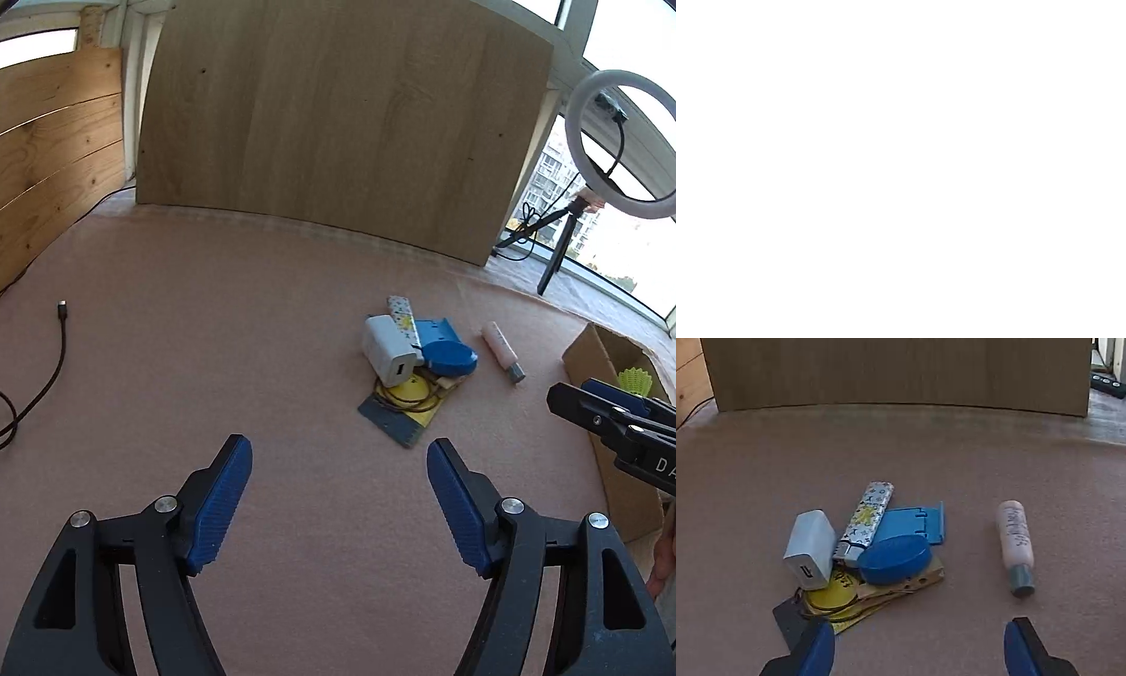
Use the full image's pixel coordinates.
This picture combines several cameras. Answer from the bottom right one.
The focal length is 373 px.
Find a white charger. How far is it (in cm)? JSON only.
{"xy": [809, 549], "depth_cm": 23.8}
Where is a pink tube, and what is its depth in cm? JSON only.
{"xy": [1013, 546], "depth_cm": 23.9}
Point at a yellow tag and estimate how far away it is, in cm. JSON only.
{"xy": [833, 596], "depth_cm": 25.2}
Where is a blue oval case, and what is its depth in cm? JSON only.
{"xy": [895, 558], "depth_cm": 23.8}
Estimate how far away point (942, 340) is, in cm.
36.6
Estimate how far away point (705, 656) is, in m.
0.234
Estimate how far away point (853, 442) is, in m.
0.388
